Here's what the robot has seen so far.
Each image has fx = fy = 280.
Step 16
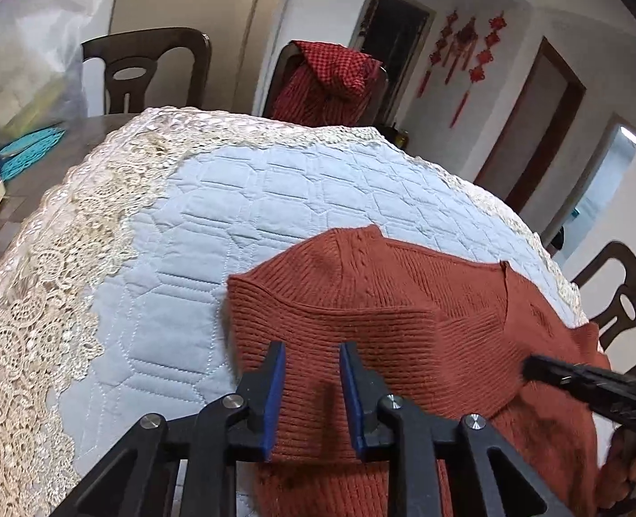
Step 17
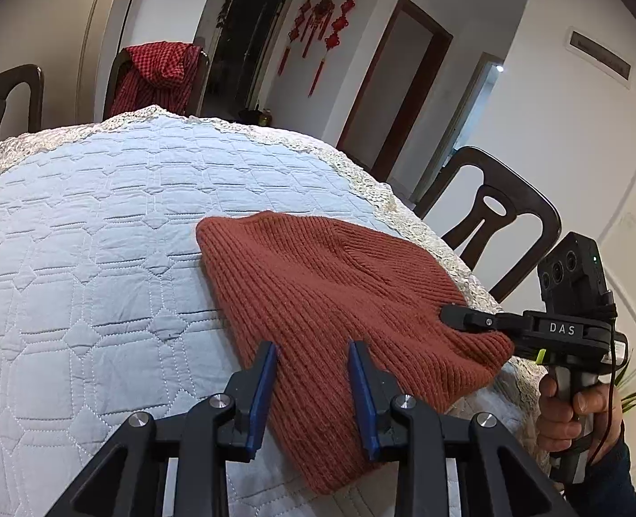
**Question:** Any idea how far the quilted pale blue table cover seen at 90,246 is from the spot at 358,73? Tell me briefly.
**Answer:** Just about 94.7 inches.

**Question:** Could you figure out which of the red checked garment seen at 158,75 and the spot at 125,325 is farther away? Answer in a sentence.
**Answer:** The red checked garment seen at 158,75 is the more distant one.

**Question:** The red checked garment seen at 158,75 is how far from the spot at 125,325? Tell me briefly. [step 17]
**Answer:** About 35.3 inches, straight-line.

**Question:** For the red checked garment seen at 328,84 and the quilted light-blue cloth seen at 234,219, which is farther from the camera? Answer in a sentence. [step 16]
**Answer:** I think the red checked garment.

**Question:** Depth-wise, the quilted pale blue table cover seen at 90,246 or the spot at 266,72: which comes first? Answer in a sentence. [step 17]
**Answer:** The quilted pale blue table cover seen at 90,246 is nearer the lens.

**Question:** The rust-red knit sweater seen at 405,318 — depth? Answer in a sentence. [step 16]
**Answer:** The rust-red knit sweater seen at 405,318 sits about 6.3 inches away.

